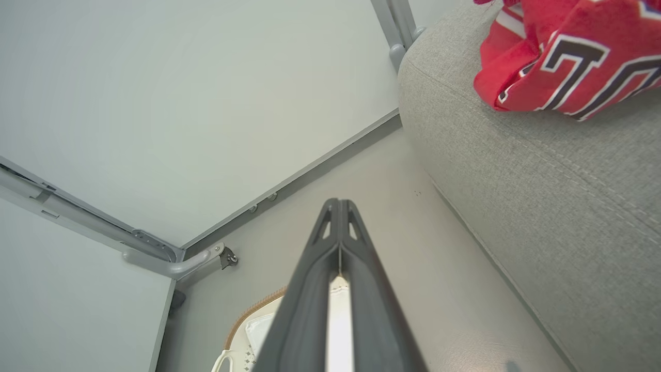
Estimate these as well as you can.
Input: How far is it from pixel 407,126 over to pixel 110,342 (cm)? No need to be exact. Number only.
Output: 82
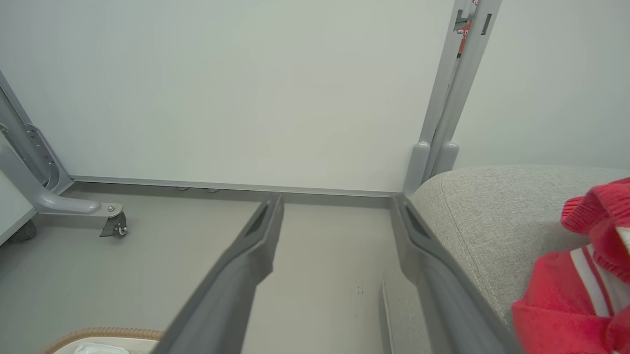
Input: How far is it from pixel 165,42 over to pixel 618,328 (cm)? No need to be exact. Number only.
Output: 70
